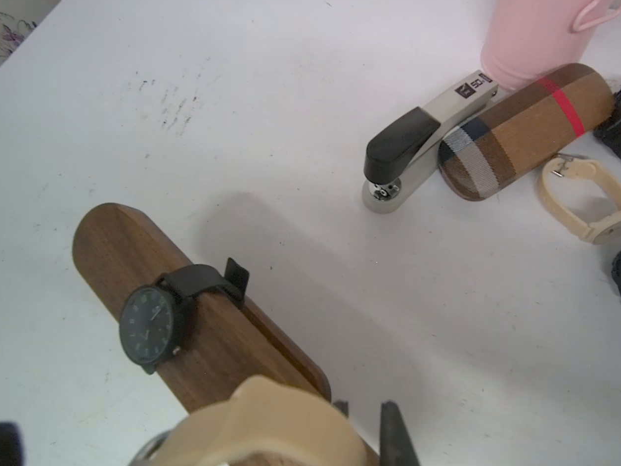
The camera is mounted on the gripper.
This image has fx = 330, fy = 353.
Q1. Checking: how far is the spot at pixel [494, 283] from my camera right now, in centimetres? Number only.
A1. 24.1

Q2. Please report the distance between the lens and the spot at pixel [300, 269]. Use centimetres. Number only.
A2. 28.5

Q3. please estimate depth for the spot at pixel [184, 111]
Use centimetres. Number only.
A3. 38.9

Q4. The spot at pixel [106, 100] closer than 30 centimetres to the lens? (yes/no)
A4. no

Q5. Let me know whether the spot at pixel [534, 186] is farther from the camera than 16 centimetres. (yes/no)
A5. yes

